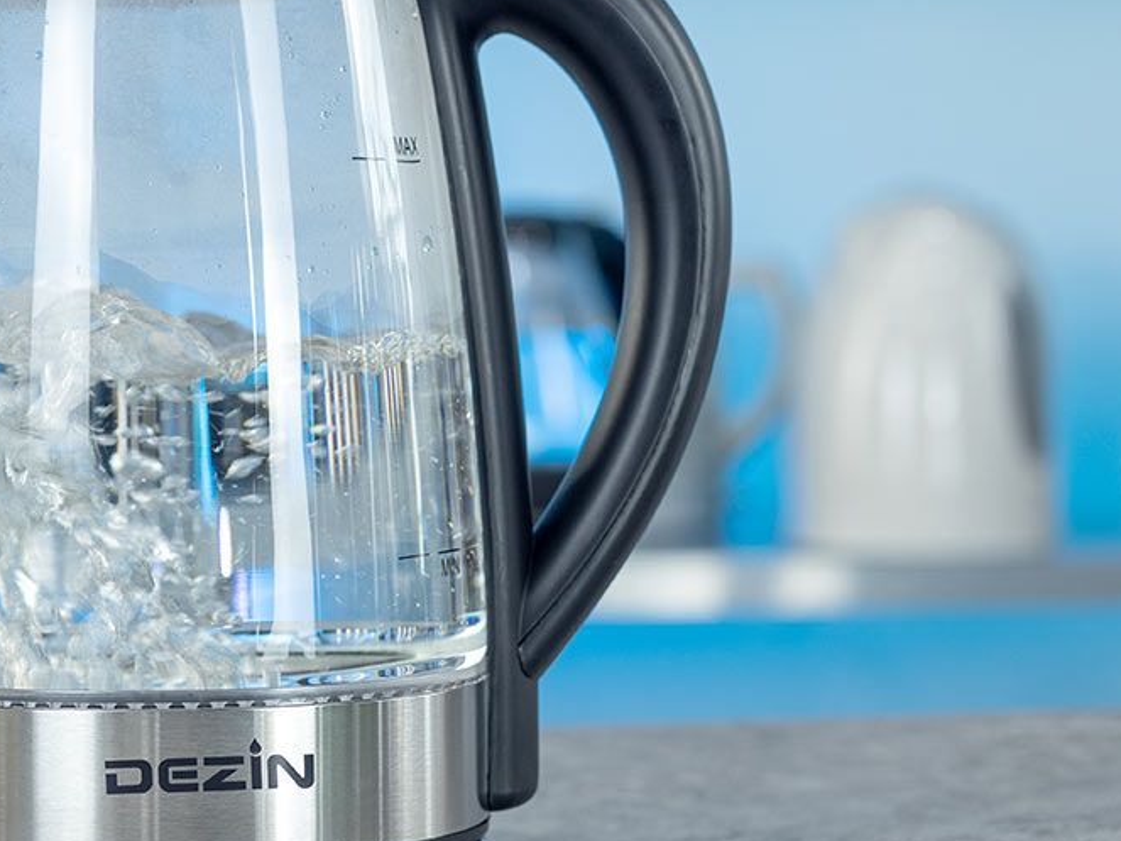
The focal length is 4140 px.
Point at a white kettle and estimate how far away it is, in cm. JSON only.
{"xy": [922, 393], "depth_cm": 228.3}
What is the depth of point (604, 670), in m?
2.52
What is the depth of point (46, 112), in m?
1.16
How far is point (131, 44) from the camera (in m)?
1.16
